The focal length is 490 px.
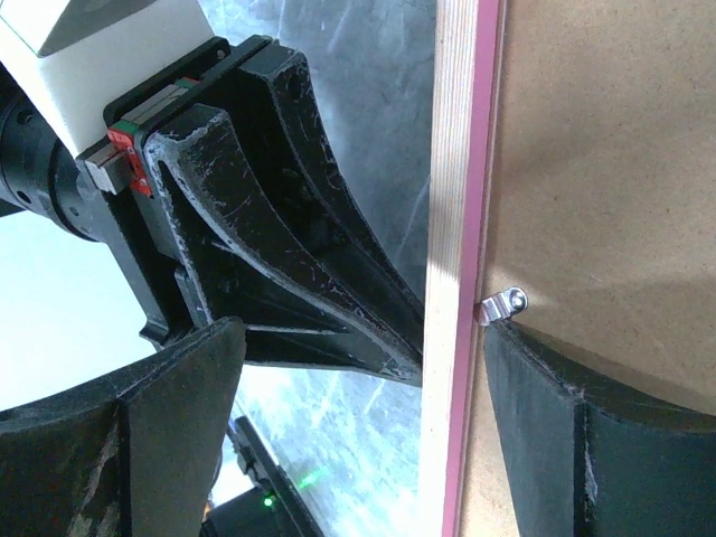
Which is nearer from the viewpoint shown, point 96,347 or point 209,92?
point 209,92

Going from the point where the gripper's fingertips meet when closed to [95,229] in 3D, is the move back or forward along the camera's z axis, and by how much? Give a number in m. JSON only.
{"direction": "forward", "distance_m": 0.024}

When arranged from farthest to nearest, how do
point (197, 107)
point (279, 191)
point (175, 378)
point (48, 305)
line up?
point (48, 305)
point (279, 191)
point (197, 107)
point (175, 378)

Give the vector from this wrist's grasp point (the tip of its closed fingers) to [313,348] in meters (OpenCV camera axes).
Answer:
(-0.019, 0.013, 0.042)

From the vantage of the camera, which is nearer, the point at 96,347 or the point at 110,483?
the point at 110,483

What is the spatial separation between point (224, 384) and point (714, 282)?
0.118m

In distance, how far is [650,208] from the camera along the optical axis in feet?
0.332

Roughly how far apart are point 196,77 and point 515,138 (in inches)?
3.76

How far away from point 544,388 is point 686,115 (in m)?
0.060

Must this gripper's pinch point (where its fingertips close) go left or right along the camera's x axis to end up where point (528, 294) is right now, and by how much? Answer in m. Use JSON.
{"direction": "right", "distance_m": 0.047}

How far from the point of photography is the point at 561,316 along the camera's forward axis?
0.129 metres

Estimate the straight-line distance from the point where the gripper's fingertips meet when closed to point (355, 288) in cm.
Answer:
3.0

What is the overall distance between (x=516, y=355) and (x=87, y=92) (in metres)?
0.123

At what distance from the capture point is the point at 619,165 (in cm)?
10.4

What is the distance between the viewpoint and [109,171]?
0.125 meters

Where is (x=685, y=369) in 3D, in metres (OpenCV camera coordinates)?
(0.074, 0.023, 0.105)

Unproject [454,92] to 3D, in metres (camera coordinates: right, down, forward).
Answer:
(0.026, -0.047, 0.128)

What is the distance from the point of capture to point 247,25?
0.266 metres

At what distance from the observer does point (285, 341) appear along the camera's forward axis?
19.2cm

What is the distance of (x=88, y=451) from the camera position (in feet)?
0.237

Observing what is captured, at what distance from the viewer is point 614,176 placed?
0.106 metres

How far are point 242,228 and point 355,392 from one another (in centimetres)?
16.1

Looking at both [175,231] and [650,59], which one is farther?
[175,231]

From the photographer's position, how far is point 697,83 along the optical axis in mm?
87

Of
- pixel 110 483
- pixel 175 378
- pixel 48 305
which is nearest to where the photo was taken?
pixel 110 483

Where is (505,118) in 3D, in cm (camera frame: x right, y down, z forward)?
(3.9, -4.0, 12.7)

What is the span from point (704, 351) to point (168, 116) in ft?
0.453
